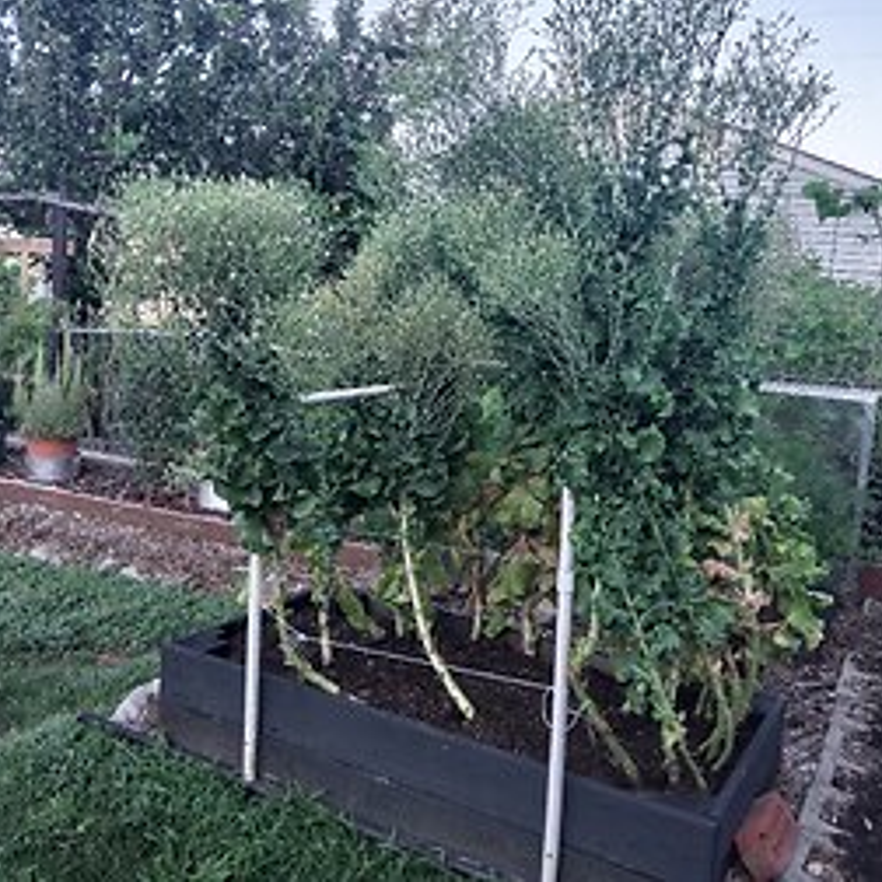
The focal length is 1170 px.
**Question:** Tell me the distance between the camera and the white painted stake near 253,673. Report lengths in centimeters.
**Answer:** 372 cm

